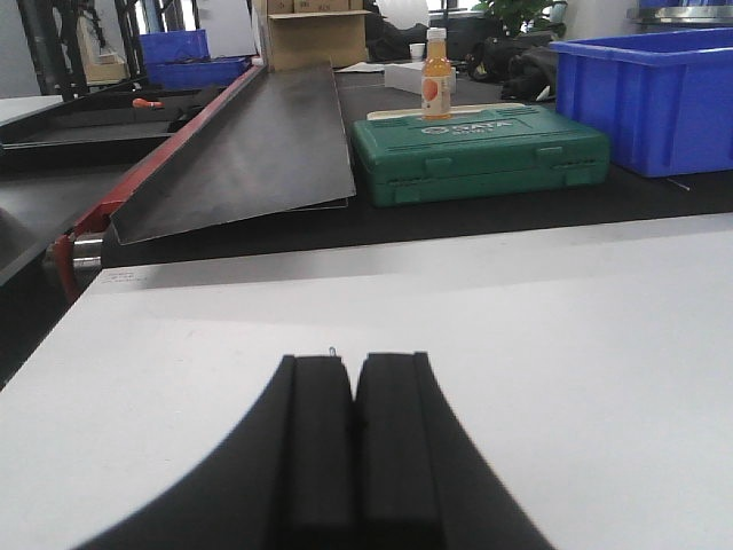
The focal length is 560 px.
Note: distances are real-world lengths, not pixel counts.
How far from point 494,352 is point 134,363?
1.110ft

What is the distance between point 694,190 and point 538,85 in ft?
2.473

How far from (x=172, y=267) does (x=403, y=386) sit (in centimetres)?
68.8

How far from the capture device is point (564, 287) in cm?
62.4

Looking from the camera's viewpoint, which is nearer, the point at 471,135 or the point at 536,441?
the point at 536,441

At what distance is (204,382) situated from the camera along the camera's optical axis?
1.661ft

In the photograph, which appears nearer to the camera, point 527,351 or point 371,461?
point 371,461

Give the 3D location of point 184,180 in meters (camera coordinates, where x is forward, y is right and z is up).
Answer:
(0.931, -0.279, 0.115)

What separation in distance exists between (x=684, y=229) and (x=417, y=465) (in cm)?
78.4

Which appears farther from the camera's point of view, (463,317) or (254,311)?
(254,311)

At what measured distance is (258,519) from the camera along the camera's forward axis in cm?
7.0

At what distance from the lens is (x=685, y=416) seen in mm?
425

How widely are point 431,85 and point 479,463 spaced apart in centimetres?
119.4

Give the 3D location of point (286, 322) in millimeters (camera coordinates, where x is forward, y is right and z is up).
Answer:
(596, -72, -76)

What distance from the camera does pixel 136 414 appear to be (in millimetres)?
469

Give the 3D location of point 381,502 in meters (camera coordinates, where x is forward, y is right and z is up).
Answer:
(0.078, 0.004, -0.034)

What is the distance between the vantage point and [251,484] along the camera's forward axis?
7.8 cm

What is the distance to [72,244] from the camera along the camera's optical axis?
2.570ft

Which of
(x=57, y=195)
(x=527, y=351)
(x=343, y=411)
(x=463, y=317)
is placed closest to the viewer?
(x=343, y=411)

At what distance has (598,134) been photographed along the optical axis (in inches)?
31.14

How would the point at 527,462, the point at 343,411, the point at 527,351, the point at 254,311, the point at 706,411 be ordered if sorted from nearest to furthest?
1. the point at 343,411
2. the point at 527,462
3. the point at 706,411
4. the point at 527,351
5. the point at 254,311

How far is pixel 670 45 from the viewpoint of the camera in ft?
3.480

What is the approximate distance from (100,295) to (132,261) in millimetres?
88
